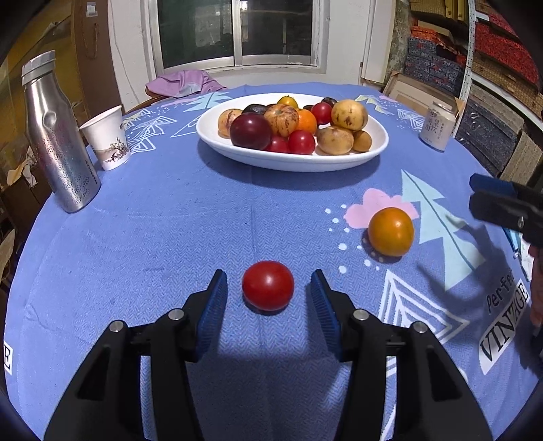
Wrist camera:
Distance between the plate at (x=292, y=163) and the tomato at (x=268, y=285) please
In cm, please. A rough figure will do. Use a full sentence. Taking depth into account, the plate at (x=292, y=163) and the tomato at (x=268, y=285) are 11 centimeters apart.
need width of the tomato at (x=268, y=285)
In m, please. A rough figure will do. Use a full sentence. Measured across, the tomato at (x=268, y=285) comes to 0.03 meters.
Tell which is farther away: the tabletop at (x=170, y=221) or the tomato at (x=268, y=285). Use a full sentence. As for the tabletop at (x=170, y=221) and the tomato at (x=268, y=285), the farther away is the tabletop.
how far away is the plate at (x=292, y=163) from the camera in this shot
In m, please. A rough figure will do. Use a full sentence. The z-distance from the camera to the plate at (x=292, y=163) is 0.18 meters.
